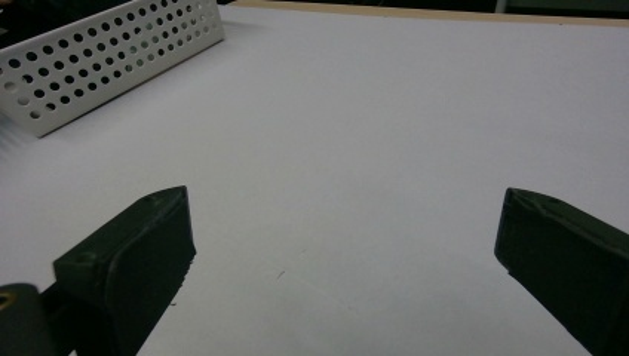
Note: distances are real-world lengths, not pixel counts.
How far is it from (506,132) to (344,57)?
19.6cm

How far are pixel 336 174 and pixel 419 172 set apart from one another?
56 mm

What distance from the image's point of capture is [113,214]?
230mm

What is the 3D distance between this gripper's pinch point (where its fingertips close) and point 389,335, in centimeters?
7.7

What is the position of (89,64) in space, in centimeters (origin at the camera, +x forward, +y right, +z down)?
(33.6, -23.6, -11.9)

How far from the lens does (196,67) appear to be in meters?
0.40

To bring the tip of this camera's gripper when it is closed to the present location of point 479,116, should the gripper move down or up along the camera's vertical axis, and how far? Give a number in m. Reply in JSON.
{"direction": "up", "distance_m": 0.054}

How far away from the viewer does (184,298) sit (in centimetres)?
17.2

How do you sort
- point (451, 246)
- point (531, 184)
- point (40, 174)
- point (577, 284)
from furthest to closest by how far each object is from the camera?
point (40, 174) → point (531, 184) → point (451, 246) → point (577, 284)

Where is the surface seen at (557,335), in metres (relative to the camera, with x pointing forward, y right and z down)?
(0.136, 0.103, 0.067)

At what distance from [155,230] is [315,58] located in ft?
1.12

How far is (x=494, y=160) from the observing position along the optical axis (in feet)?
0.70

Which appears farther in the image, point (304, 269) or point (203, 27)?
point (203, 27)

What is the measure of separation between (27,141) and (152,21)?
7.22 inches

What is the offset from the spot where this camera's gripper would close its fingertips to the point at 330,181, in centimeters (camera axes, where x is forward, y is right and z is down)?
(11.0, 0.2, -0.4)

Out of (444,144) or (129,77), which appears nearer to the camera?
(444,144)

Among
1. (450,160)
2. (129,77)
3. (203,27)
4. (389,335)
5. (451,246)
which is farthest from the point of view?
(203,27)

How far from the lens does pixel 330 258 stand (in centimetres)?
17.9

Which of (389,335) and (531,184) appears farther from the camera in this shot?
(531,184)

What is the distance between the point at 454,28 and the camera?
376 millimetres

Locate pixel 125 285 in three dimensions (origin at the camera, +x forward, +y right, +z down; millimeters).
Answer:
(59, -35, 20)

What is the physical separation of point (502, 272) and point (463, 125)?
4.92 inches

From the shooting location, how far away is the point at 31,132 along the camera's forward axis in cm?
32.1

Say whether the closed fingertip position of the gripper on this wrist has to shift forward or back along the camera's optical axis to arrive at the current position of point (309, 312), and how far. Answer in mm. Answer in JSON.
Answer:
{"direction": "forward", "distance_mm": 46}

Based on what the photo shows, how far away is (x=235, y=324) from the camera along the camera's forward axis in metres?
0.16

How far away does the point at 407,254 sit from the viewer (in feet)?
0.57

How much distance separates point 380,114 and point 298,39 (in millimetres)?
212
